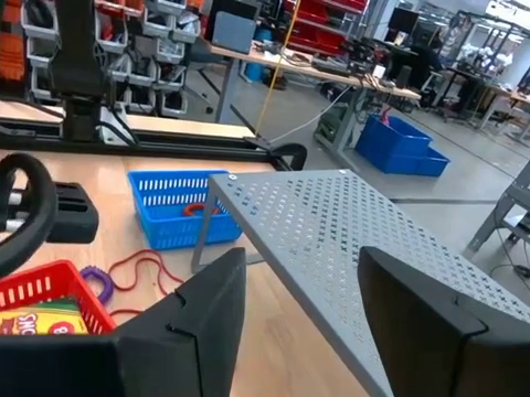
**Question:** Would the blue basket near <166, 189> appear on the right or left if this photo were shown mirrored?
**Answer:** Right.

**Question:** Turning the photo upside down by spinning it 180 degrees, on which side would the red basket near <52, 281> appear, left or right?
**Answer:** Right.

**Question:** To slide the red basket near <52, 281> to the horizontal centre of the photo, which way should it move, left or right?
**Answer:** Right.

